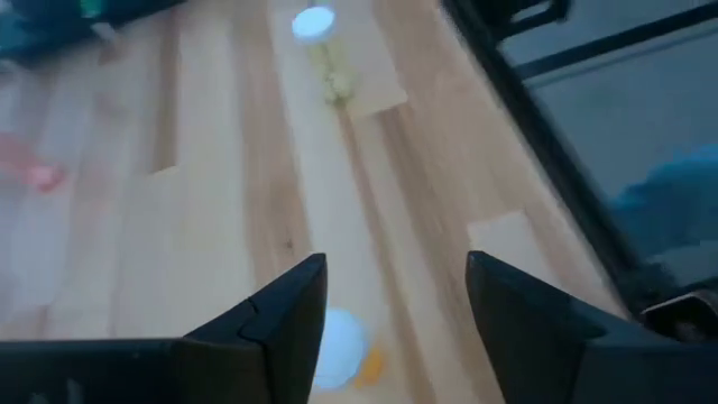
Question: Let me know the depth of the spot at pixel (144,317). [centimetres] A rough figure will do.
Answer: Around 22 cm.

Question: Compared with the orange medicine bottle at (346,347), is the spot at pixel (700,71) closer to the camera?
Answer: no

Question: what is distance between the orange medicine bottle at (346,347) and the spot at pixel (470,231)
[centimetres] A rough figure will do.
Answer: They're about 11 cm apart.

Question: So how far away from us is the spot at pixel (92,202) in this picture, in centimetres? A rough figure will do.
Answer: Estimated at 27 cm.

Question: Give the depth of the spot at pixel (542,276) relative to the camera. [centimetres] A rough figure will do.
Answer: I'd estimate 18 cm.

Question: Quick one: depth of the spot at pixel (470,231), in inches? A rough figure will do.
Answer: 8 in.

